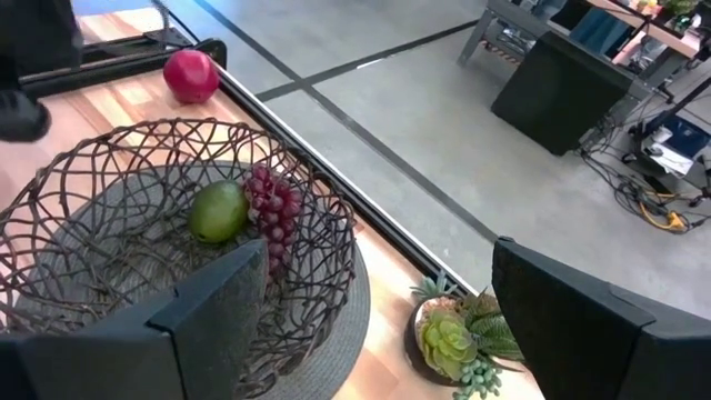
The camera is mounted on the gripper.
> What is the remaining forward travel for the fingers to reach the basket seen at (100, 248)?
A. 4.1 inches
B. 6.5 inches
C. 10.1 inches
C
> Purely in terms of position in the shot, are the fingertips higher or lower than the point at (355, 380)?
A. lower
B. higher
B
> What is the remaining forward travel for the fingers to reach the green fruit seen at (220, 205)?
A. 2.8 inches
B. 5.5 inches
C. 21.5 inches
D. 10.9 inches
D
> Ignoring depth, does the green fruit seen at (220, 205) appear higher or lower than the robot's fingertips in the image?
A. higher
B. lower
A
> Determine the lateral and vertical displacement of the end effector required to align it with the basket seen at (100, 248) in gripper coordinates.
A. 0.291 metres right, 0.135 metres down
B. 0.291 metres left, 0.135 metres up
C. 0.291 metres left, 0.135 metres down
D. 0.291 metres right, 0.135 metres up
C
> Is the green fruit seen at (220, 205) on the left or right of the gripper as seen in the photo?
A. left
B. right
A
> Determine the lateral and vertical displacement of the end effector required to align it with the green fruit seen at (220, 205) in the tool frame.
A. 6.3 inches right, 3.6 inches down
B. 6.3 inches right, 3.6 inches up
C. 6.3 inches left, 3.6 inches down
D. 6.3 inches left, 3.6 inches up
C
